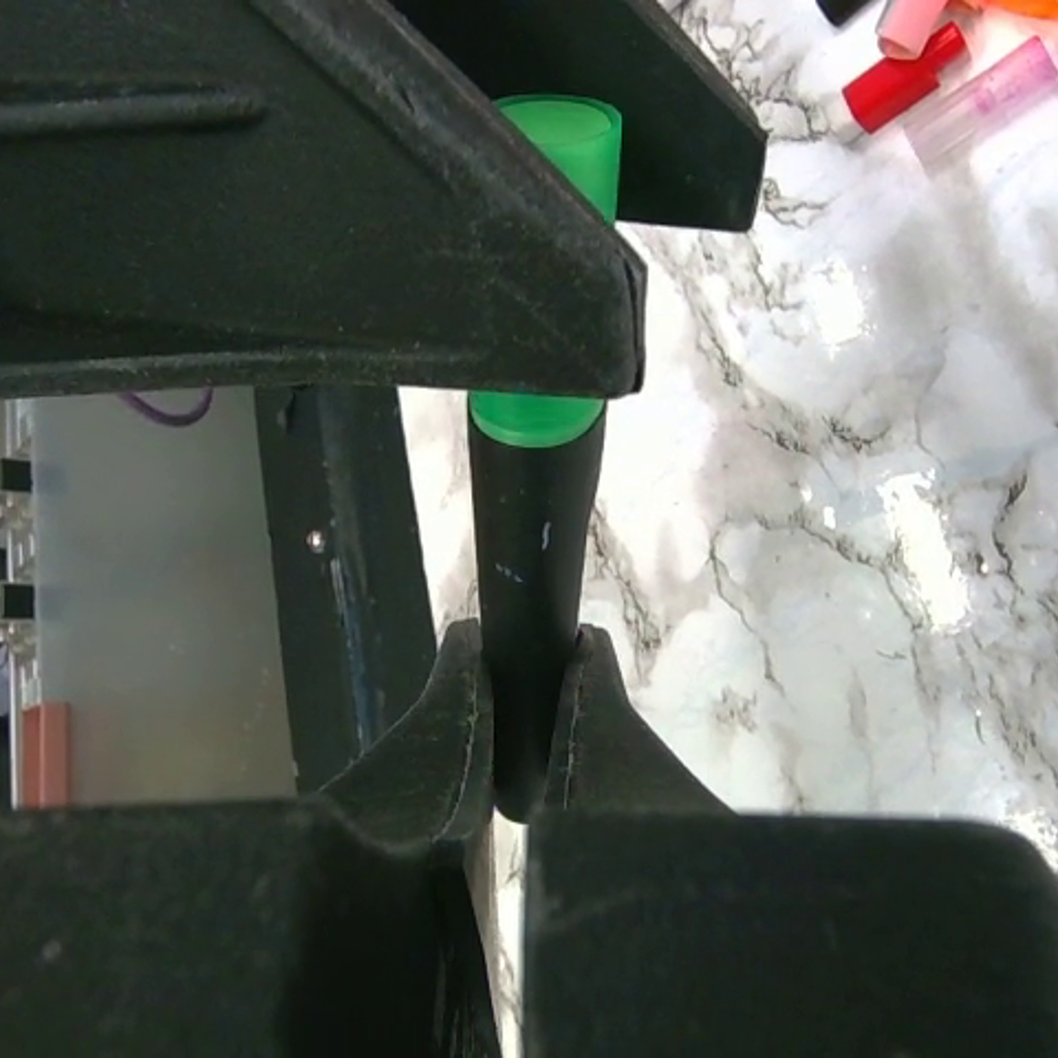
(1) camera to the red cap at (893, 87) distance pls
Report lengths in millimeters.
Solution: Roughly 249mm from the viewpoint.
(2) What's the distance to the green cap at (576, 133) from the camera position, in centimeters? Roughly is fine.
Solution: 8cm, roughly.
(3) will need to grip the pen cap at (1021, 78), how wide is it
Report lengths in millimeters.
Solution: About 15mm across.
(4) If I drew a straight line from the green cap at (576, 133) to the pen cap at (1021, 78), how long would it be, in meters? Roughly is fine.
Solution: Somewhere around 0.20m.
